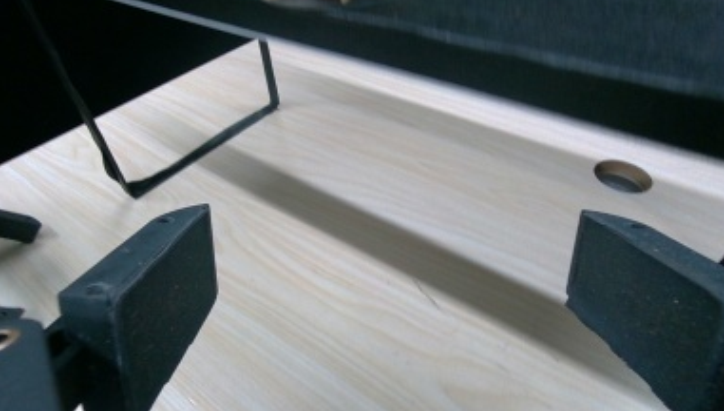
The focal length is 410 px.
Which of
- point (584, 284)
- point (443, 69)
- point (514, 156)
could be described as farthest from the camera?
point (514, 156)

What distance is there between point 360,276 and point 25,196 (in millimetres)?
344

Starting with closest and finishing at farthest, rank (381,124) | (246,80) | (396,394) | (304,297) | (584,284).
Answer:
(584,284), (396,394), (304,297), (381,124), (246,80)

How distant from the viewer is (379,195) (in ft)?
1.258

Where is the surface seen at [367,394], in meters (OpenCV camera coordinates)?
(0.003, 0.116, 0.255)

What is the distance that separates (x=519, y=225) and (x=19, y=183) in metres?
0.488

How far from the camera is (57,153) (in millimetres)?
446

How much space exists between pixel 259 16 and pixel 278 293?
21.3cm

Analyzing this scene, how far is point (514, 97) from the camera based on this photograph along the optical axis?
109 millimetres

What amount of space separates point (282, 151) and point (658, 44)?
0.371 m

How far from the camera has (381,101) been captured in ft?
1.650

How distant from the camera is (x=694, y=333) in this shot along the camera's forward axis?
0.067 metres

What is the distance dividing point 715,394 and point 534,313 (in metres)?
0.242

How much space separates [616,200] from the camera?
0.371 meters

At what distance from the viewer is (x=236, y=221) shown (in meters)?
0.364

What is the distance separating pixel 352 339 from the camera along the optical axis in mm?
281

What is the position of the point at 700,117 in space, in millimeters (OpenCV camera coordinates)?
(71, -19, 87)

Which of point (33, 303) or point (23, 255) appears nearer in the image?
point (33, 303)

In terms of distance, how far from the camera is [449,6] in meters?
0.123

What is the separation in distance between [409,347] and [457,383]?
3.7cm

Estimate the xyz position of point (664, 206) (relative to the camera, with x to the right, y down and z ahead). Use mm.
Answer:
(264, 1, 365)

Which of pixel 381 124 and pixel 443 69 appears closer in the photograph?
pixel 443 69
